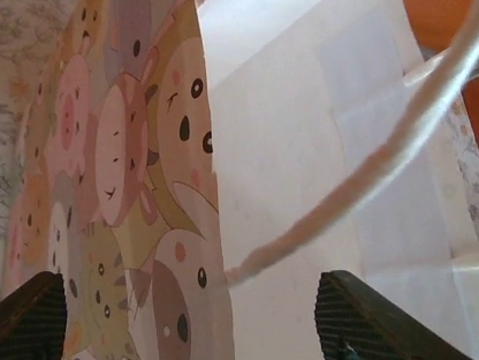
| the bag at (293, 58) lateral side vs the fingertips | right |
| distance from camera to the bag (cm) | 23 |
